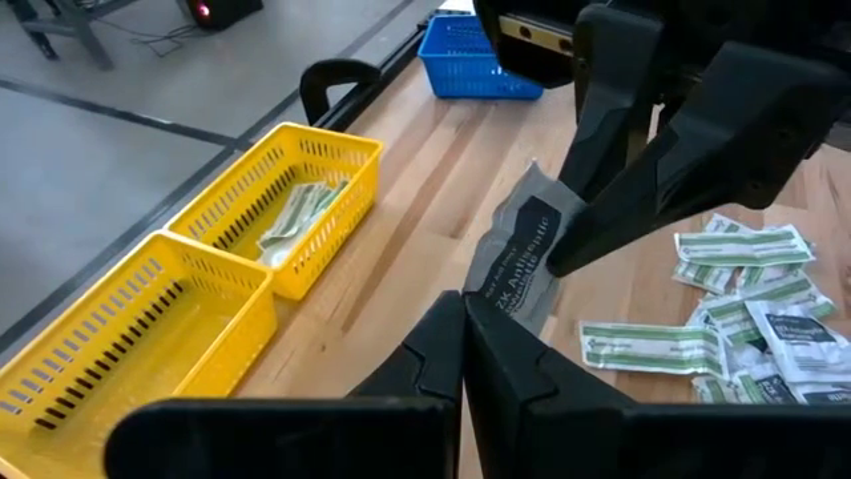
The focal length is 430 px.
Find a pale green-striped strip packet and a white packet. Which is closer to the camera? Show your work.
Pale green-striped strip packet: at (763, 248), depth ≈ 32.1 cm
White packet: at (811, 350), depth ≈ 26.4 cm
Depths: 26.4 < 32.1
Answer: white packet
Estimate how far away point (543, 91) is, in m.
0.487
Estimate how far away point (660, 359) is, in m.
0.272
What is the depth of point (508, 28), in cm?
17.8
